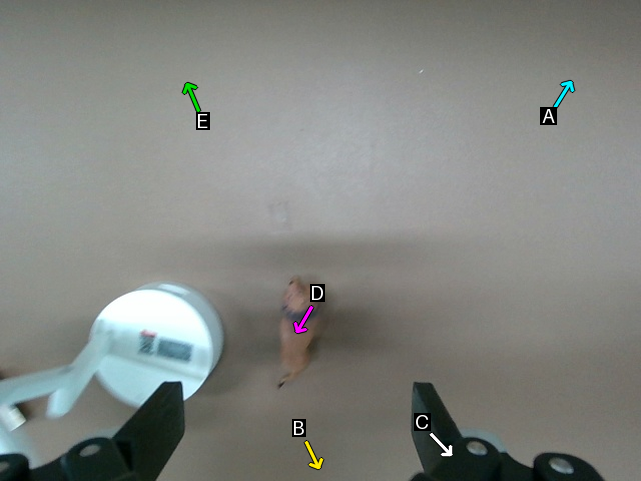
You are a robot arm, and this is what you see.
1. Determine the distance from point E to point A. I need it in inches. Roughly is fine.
~14 inches
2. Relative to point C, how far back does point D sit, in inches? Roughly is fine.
~9 inches
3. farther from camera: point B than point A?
Yes
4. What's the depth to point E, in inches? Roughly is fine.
~15 inches
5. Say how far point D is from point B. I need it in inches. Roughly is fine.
~7 inches
